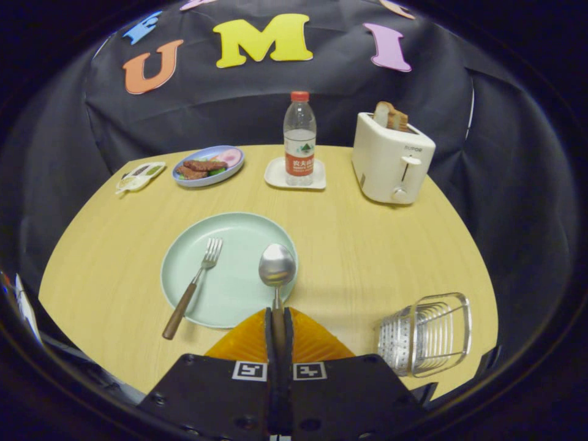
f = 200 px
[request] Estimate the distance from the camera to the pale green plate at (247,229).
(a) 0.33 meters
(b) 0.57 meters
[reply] a
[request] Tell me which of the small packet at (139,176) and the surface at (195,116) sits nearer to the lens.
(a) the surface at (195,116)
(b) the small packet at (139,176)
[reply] b
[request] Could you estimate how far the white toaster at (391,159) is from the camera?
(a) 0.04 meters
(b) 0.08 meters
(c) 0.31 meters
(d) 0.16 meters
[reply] c
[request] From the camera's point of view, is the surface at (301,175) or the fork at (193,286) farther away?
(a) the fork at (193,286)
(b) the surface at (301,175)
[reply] b
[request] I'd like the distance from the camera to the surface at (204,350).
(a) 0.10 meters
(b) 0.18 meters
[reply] b
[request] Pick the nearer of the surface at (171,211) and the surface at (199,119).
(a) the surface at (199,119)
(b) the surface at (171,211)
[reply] b
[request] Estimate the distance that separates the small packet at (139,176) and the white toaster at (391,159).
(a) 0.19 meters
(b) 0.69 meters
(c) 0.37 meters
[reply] b
